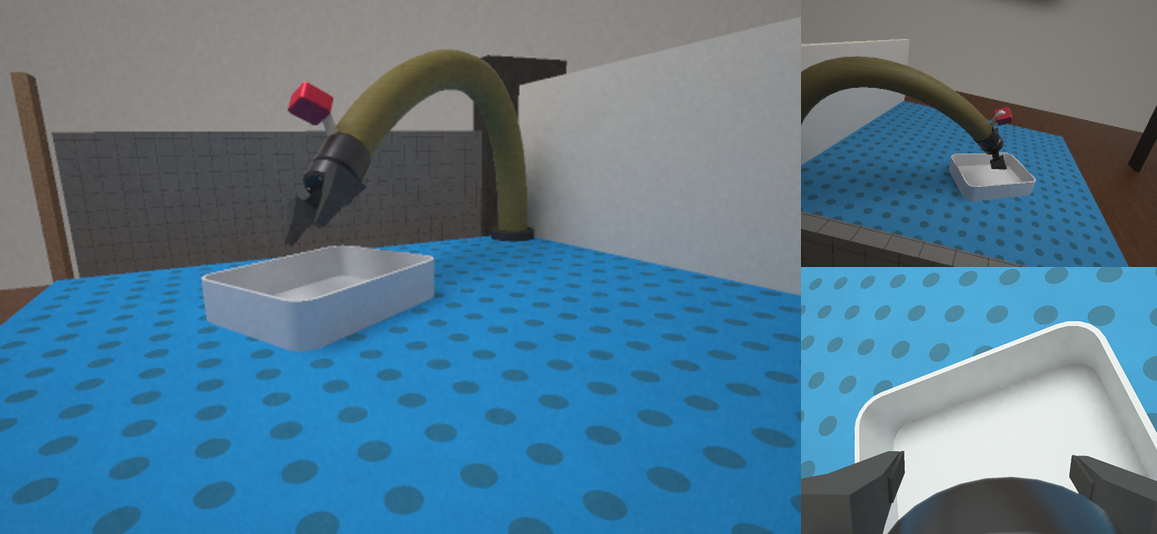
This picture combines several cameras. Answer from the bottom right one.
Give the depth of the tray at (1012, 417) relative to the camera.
The camera sees the tray at (1012, 417) at a depth of 250 mm.
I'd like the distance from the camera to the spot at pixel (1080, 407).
The photo places the spot at pixel (1080, 407) at a depth of 236 mm.
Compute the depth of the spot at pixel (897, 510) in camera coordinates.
The estimated depth of the spot at pixel (897, 510) from the camera is 246 mm.
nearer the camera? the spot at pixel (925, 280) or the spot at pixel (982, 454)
Of the spot at pixel (925, 280) and the spot at pixel (982, 454), the shallower in depth is the spot at pixel (982, 454).
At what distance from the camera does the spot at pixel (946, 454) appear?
Measured from the camera, the spot at pixel (946, 454) is 254 mm away.
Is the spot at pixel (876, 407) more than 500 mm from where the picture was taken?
no
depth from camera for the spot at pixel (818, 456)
The distance from the camera to the spot at pixel (818, 456) is 299 mm.
